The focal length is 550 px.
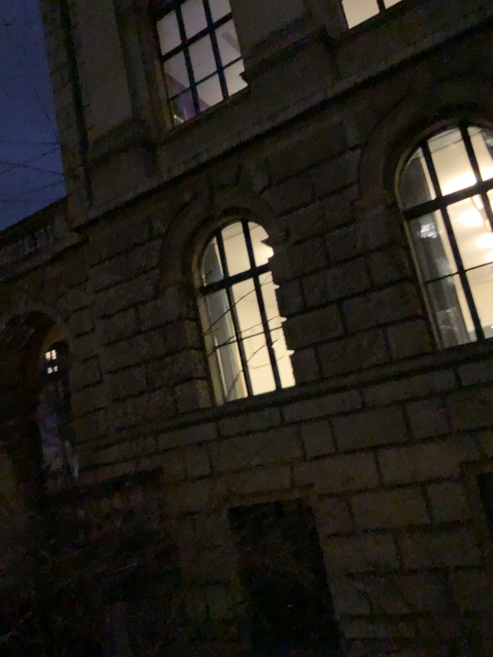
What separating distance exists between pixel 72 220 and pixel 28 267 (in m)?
0.15

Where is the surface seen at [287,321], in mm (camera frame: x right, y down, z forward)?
(88, -1, 1145)

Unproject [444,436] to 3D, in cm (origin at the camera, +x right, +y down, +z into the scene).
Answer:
(33, 19, 90)

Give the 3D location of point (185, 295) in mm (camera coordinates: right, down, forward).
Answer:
(-124, -54, 1125)

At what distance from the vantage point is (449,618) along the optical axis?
168 centimetres

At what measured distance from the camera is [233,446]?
65.4 inches

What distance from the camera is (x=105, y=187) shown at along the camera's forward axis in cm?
116

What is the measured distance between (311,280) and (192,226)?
0.25 meters

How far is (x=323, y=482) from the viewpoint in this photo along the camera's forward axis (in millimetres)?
1350

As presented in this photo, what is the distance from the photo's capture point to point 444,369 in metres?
0.73

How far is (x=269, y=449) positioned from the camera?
56.7 inches

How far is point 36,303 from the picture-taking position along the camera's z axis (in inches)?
56.1

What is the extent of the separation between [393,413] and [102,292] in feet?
2.49

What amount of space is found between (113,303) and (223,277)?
381mm

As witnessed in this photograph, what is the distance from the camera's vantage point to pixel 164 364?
4.04ft

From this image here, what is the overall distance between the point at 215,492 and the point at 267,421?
14.9 inches

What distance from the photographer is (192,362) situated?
3.97ft
